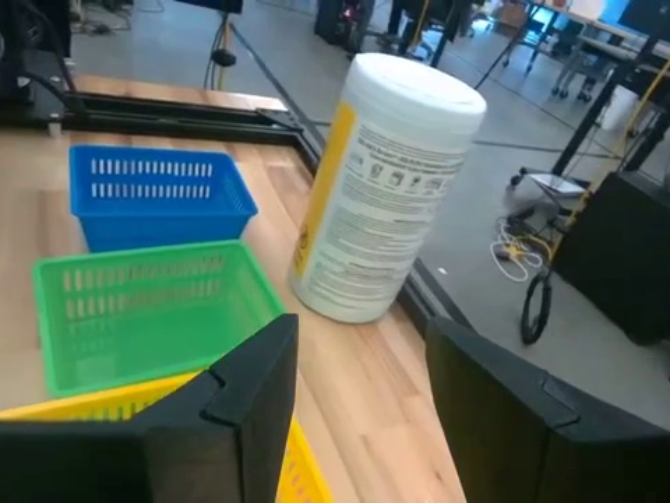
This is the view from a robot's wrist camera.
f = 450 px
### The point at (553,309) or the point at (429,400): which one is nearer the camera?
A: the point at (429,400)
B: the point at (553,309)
A

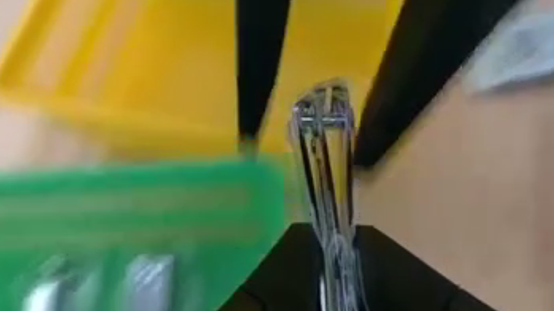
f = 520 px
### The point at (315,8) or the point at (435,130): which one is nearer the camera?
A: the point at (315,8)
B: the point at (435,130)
B

